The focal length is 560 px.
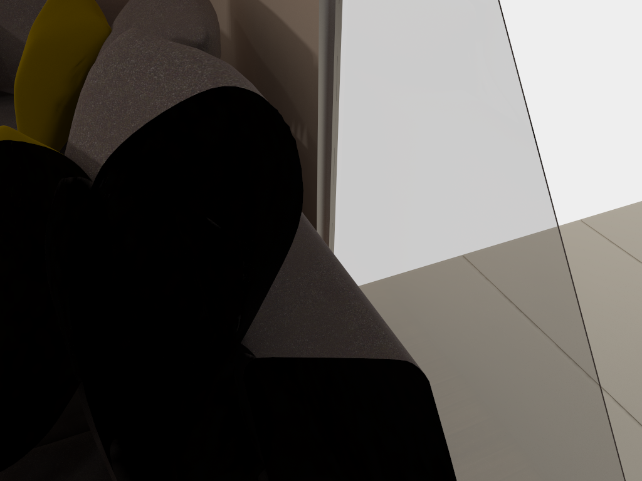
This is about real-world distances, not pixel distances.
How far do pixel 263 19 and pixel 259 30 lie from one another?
68 mm

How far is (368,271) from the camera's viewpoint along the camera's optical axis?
5.16 ft

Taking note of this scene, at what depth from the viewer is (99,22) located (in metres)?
1.51

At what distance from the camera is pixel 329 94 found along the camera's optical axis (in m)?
1.51

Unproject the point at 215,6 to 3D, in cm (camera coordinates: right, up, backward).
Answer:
(-43, 94, -224)

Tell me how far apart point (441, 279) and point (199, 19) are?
800 mm

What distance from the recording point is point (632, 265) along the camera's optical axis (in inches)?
89.0

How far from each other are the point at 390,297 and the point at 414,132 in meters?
0.49

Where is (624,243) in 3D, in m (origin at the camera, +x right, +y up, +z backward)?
(1.30, -0.01, -2.38)

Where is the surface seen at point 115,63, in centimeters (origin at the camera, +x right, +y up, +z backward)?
(-37, 32, -100)

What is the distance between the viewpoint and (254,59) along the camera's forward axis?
194cm

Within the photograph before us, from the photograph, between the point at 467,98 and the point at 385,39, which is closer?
the point at 467,98

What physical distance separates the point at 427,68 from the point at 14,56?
1.58 metres

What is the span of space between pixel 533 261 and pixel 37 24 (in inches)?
63.0

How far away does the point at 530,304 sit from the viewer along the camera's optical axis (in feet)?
3.19

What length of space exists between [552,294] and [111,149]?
2.45 ft

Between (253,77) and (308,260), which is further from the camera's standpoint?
(253,77)

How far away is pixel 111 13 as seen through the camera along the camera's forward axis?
240 centimetres

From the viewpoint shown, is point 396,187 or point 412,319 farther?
point 412,319

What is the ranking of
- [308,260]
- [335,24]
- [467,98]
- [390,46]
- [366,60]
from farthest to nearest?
[335,24], [366,60], [390,46], [308,260], [467,98]

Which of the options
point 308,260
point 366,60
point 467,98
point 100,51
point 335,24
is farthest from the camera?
point 100,51

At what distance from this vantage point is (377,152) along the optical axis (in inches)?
53.4

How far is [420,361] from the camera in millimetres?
1412
